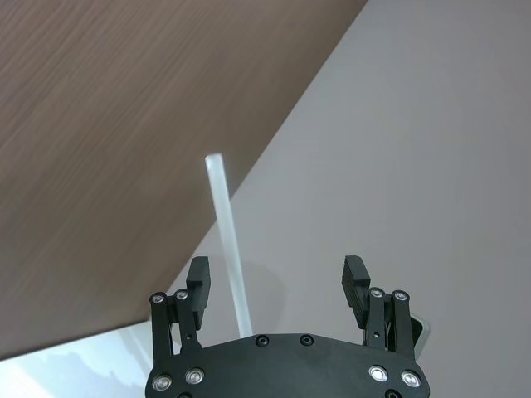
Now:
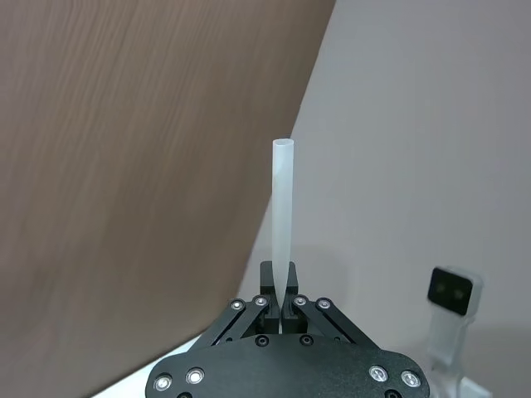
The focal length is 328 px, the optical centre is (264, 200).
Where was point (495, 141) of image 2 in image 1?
[447, 210]
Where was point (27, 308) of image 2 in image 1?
out of view
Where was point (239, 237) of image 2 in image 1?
[183, 236]
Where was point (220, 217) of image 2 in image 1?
[172, 207]
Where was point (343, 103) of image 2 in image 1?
[322, 136]
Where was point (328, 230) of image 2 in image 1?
[274, 253]
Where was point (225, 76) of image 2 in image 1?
[224, 63]
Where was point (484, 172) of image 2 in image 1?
[431, 236]
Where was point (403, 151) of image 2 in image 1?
[365, 197]
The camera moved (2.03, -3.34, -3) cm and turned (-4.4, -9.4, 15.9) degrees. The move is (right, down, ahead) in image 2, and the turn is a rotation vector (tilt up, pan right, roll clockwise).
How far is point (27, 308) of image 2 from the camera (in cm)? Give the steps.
Same point in image 1: out of view, so can't triangulate
Depth by eye ≈ 31.6 cm
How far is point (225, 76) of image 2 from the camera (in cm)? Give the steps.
Same point in image 1: (224, 63)
Lens distortion: small
Corrected for the turn = (224, 63) rotated by (4.4, 9.4, -15.9) degrees = (237, 44)
Shift in y = 44 − 76 = -32 px
Pixels from centre = 44 − 200 = -156 px
Depth = (focal length × move down − pixels from centre × move ahead) / shift = (328 × (-3.34) − (-156) × (-3)) / (-32) = (-1095.52 − 468) / (-32) = -1563.52 / (-32) = 48.9 cm
